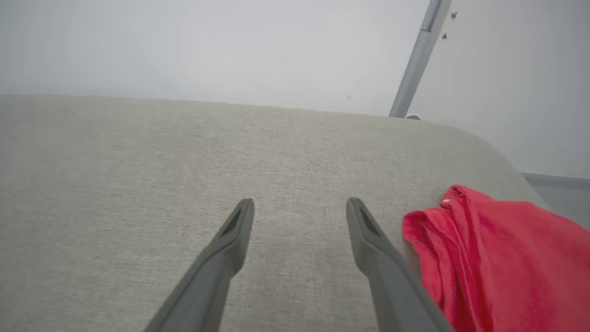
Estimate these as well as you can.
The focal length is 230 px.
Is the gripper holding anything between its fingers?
No, there is nothing held between the gripper's fingers.
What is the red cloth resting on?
The red cloth is resting on a grey surface.
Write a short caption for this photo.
A gripper's two open fingers reach over a grey surface with a crumpled red cloth at the right.
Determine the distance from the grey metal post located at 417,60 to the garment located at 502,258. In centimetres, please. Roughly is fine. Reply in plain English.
The estimated distance from the garment located at 502,258 to the grey metal post located at 417,60 is 45cm.
